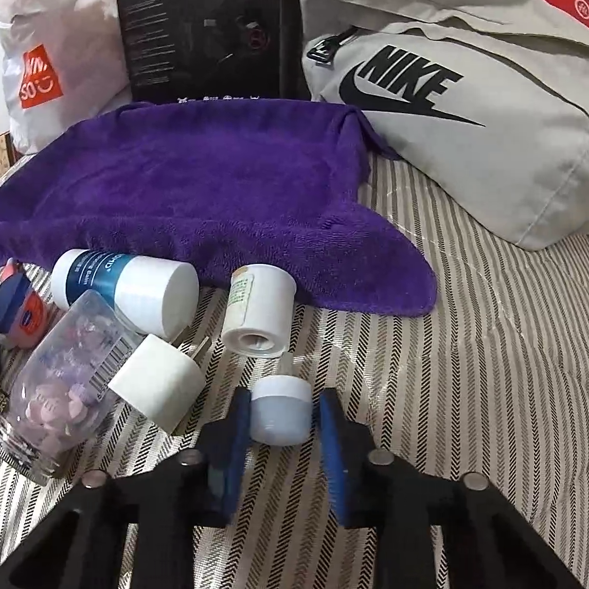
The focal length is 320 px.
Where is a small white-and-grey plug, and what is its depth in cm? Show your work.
Pixel: (281, 410)
Edges: (251, 400), (312, 400)
Size in pixels = 312 − 251 = 61 px
True size ≈ 2.2 cm
Distance from the camera = focal length × true size / size in pixels = 320 × 2.2 / 61 = 11.5 cm
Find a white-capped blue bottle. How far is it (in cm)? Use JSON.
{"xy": [129, 291], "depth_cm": 12.3}
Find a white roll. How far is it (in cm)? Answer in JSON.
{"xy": [261, 312], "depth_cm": 12.2}
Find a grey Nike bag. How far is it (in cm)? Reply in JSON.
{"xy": [510, 122], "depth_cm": 13.3}
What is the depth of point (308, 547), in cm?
9.3
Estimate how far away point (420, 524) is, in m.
0.05
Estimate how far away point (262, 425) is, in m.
0.11
